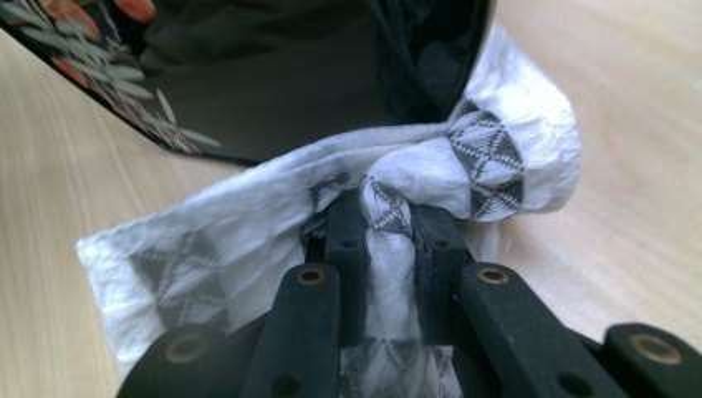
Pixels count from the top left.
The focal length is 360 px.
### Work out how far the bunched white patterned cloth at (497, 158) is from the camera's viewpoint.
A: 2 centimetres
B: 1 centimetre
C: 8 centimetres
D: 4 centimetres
C: 8 centimetres

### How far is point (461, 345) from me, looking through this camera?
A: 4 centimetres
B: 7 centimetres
B: 7 centimetres

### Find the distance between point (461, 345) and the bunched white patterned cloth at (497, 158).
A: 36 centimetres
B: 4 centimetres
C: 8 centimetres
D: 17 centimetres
B: 4 centimetres

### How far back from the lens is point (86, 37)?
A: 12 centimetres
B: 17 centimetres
A: 12 centimetres

